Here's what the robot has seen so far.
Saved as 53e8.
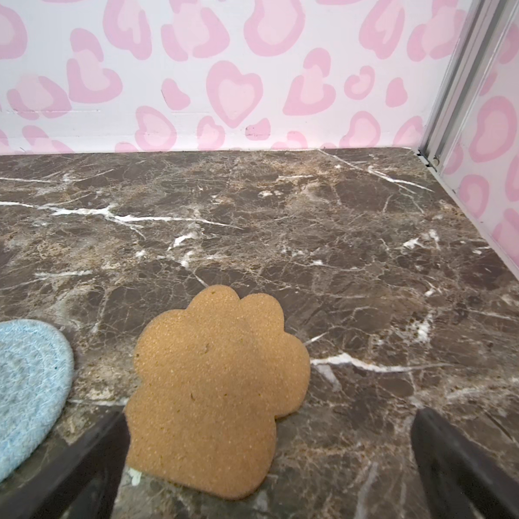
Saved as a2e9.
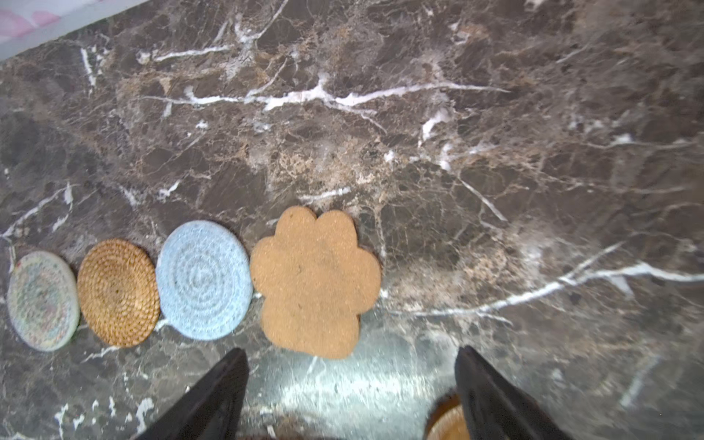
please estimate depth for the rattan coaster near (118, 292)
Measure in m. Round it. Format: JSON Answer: {"value_m": 0.26}
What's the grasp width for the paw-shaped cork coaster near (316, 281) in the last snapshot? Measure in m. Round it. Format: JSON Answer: {"value_m": 0.12}
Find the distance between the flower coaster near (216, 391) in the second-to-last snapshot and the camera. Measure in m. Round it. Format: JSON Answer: {"value_m": 0.18}
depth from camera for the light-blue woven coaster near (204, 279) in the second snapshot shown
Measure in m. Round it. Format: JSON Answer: {"value_m": 0.23}
